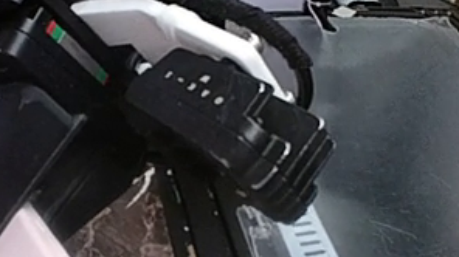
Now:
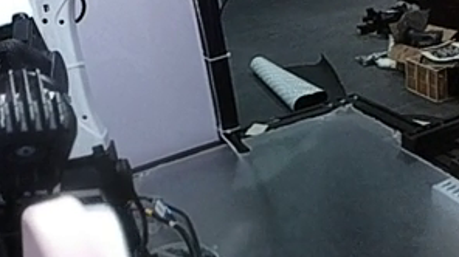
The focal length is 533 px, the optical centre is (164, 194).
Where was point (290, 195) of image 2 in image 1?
[380, 90]
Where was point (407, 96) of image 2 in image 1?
out of view
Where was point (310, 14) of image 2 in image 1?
out of view
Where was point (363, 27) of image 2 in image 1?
out of view
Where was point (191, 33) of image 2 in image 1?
out of view
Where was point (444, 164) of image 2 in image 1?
out of view
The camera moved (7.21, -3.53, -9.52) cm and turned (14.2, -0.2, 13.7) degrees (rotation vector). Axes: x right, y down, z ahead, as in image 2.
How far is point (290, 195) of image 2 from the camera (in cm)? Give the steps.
Same point in image 1: (380, 90)
Lens distortion: too large to triangulate
Estimated depth ≈ 71.4 cm
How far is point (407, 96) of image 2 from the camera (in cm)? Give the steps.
Same point in image 1: out of view, so can't triangulate
Estimated depth ≈ 283.2 cm
